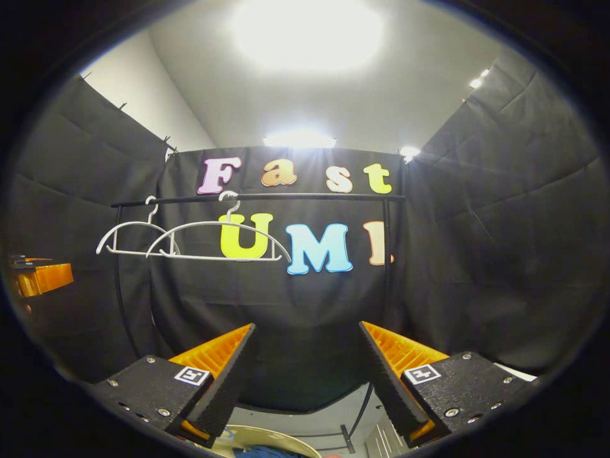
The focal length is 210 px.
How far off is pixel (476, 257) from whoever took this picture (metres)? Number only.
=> 0.591
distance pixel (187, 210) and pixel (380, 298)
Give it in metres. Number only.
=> 1.294
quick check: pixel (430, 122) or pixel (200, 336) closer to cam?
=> pixel (200, 336)
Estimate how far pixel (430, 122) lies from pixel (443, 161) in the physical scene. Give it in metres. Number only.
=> 1.917
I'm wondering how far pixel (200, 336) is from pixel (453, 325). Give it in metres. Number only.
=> 1.220
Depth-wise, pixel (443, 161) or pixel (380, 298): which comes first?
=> pixel (443, 161)
